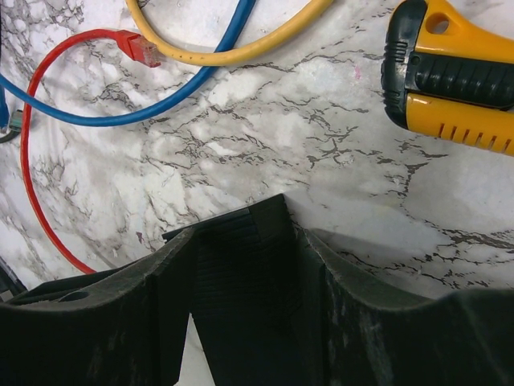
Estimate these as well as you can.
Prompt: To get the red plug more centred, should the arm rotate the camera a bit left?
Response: yes

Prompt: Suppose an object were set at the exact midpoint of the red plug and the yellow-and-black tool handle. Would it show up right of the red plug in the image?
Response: yes

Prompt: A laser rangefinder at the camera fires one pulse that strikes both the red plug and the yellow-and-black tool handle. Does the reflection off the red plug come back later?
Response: yes

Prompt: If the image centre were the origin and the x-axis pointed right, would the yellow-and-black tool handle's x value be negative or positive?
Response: positive

